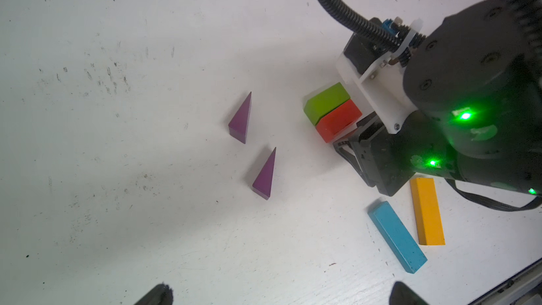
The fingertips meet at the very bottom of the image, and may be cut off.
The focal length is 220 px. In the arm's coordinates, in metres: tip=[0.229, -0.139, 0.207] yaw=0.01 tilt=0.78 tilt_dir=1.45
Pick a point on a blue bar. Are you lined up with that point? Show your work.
Blue bar: at (397, 237)
Spot straight below the gripper: (261, 261)
Offset right in the picture ≈ 0.183 m
Offset up in the picture ≈ 0.026 m
Picture right, in the arm's axes = (cos(yaw), sin(yaw)) = (cos(0.01), sin(0.01)) = (1.000, 0.010)
Picture up, in the arm's axes = (-sin(yaw), cos(yaw)) = (-0.010, 1.000)
Move = offset right · picture right + offset up · picture up = 0.183 · (1.000, 0.010) + 0.026 · (-0.010, 1.000) = (0.183, 0.028) m
New position = tip + move = (0.229, -0.139) + (0.183, 0.028) = (0.412, -0.111) m
Length of the move = √(0.183² + 0.028²) = 0.185 m
Lined up (within 0.02 m)? 0.185 ≥ 0.02, so no
